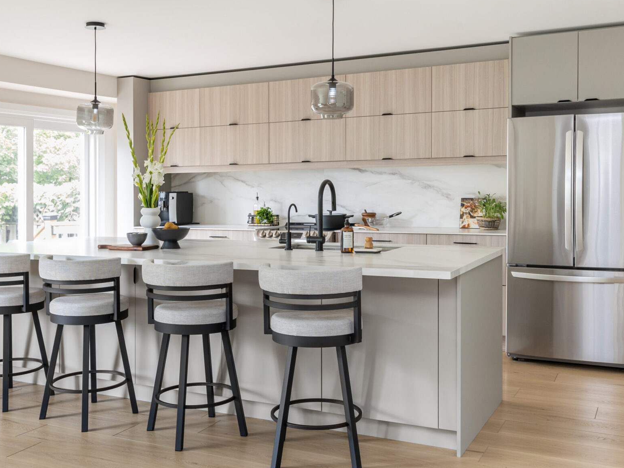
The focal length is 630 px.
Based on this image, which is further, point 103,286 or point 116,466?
point 103,286

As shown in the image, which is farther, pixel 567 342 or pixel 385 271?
pixel 567 342

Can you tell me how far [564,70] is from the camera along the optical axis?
4.64m

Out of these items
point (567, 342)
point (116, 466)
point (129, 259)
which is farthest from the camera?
point (567, 342)

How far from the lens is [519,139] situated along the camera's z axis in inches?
179

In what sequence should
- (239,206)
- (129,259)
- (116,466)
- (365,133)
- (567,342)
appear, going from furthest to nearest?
1. (239,206)
2. (365,133)
3. (567,342)
4. (129,259)
5. (116,466)

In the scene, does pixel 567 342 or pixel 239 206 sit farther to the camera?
pixel 239 206

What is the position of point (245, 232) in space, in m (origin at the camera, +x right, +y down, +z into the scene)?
(-0.62, -0.02, 5.85)

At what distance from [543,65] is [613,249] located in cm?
144

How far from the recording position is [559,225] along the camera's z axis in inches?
176

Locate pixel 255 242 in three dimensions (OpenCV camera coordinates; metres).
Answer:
(-0.38, 0.05, 4.17)

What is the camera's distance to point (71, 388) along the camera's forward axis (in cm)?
382

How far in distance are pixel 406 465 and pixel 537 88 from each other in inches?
124

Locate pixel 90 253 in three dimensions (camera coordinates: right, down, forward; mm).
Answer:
(-1264, 112, 3536)

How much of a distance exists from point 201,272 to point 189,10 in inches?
77.9

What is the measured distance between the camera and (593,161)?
14.3 feet

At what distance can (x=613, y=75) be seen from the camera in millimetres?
4513

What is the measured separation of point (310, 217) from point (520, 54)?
2.37m

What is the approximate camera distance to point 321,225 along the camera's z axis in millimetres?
3525

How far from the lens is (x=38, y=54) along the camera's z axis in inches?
203

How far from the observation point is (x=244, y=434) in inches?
123

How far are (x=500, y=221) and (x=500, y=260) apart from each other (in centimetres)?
168

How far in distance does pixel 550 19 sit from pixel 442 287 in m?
2.46
